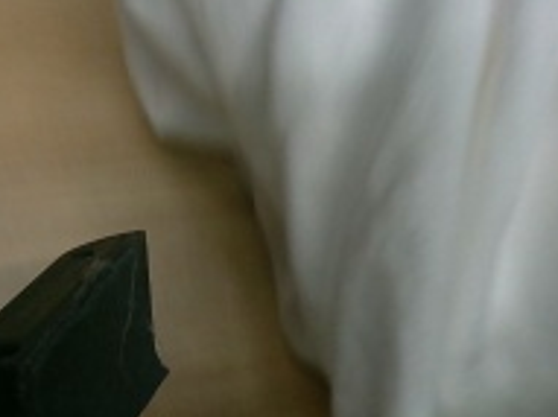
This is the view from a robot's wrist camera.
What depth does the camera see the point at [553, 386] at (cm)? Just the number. 8.5
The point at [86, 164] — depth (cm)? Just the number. 13.4
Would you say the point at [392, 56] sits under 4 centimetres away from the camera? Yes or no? no
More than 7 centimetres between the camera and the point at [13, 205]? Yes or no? yes
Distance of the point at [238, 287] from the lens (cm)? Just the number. 12.8
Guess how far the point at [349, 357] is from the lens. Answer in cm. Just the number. 8.4
